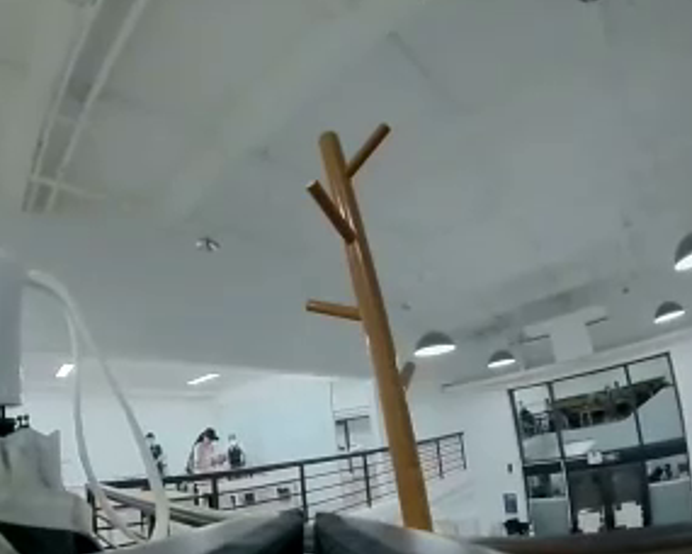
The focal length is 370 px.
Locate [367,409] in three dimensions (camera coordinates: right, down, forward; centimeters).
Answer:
(40.0, 224.4, 597.8)

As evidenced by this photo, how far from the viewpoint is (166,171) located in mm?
3095

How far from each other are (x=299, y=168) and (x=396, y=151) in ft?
2.975

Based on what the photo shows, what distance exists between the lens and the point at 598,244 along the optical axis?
493.5 centimetres

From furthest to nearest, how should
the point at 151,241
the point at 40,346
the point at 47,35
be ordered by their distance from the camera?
the point at 151,241
the point at 40,346
the point at 47,35

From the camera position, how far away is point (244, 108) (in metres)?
2.725

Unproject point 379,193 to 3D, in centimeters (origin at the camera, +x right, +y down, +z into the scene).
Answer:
(35.6, -87.1, 383.0)

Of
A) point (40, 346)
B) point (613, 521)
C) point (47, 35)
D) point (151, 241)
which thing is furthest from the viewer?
point (613, 521)

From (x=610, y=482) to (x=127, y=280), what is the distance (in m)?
8.554

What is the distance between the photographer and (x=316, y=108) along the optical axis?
2.861 meters

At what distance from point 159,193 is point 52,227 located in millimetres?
1121

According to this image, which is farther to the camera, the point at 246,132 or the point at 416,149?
the point at 416,149

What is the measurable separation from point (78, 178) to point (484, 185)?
13.166 ft

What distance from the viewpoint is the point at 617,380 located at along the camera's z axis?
19.644 feet

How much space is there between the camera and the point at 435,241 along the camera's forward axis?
4.656 metres

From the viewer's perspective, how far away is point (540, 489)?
6.269 m

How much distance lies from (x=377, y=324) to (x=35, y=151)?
3.217 meters

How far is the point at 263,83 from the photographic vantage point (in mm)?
2574

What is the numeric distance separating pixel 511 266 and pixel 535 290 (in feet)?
3.720

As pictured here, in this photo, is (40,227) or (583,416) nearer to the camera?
(40,227)

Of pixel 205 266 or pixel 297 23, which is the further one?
pixel 205 266

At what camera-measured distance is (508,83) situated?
281.0 centimetres

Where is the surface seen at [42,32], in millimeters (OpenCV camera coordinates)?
(-1723, -1533, 1598)
